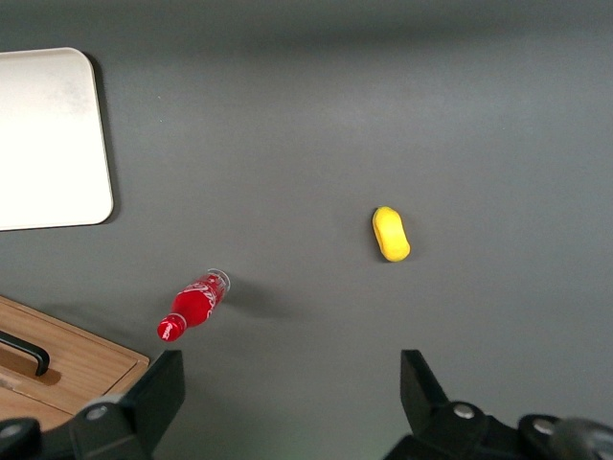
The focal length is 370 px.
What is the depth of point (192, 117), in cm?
56.8
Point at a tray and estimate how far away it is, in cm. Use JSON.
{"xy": [48, 139], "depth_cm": 57.3}
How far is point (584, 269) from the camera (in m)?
0.602
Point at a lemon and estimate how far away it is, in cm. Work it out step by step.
Position in the image: (392, 235)
Edges: (381, 206), (399, 260)
Size in the image = sqrt((399 - 381)^2 + (260 - 206)^2) = 57 px
Physical size ≈ 8.7 cm
Distance = focal length * physical size / size in the image = 370 * 8.7 / 57 = 56.5 cm
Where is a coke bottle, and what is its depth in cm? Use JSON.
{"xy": [193, 305], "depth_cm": 48.3}
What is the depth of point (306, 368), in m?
0.631
